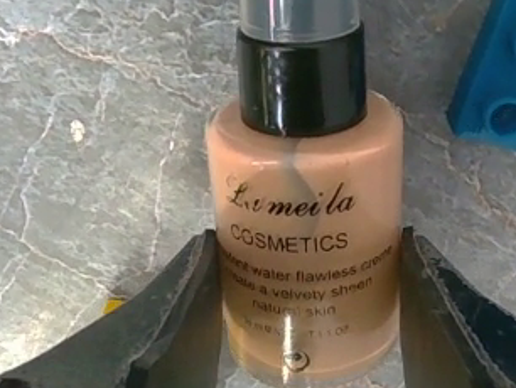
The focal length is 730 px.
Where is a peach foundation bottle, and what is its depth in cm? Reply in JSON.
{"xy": [306, 139], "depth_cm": 12.4}
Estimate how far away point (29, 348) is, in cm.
18.7
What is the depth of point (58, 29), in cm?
14.9
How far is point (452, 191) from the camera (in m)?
0.168
